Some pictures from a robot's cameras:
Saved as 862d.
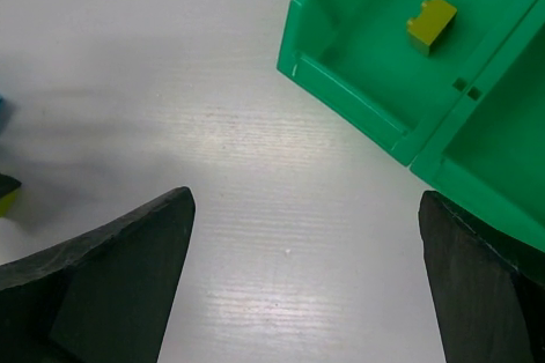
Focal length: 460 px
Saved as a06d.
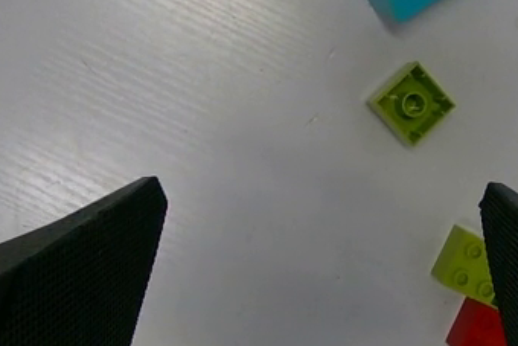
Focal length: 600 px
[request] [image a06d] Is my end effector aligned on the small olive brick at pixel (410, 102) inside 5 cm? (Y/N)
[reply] N
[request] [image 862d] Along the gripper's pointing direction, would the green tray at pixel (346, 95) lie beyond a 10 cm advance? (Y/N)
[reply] Y
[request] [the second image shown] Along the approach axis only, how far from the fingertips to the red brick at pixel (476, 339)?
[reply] 3.5 cm
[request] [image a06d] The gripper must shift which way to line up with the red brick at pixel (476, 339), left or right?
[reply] right
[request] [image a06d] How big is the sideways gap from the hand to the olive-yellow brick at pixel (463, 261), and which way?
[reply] 7.0 cm right
